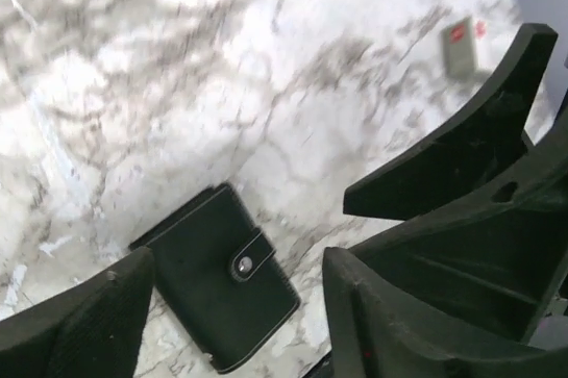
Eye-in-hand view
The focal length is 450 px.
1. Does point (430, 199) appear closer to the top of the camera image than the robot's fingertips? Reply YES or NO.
YES
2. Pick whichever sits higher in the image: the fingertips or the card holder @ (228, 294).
the fingertips
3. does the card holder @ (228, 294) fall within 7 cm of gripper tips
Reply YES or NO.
NO
